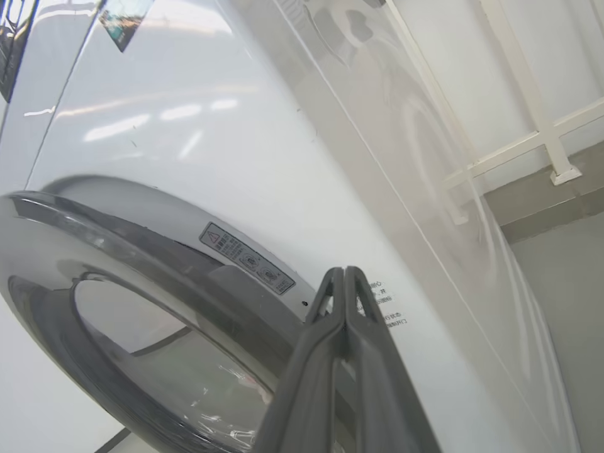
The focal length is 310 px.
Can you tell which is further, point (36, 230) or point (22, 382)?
point (22, 382)

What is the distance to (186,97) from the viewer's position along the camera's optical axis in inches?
6.86

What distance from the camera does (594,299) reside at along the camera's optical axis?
492mm

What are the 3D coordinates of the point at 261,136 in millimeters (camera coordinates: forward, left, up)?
(165, 21, 47)

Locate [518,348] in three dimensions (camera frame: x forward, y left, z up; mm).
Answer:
(294, -223, -127)

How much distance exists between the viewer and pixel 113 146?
0.218 m

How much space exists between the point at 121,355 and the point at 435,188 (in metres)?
0.442

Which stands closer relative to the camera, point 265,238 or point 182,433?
point 265,238

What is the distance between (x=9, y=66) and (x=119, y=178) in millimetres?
123

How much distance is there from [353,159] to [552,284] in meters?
0.644

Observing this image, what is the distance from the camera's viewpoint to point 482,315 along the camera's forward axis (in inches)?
9.60

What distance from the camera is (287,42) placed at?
170 millimetres

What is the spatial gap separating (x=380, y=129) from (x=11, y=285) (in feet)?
1.144

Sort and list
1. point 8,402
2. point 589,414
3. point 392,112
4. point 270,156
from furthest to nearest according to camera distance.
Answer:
point 8,402, point 589,414, point 392,112, point 270,156

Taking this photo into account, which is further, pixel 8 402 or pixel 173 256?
pixel 8 402

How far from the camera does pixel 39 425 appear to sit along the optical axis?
4.235 feet

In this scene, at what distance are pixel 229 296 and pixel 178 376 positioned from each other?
0.341m

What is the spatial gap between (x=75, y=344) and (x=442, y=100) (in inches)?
33.90

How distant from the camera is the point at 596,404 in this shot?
1.263ft

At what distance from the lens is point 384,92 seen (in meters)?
0.276

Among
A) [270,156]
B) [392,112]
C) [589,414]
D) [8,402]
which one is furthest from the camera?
[8,402]

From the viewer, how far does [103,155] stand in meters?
0.226

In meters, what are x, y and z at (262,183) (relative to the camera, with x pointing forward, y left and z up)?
(0.179, 0.022, 0.024)
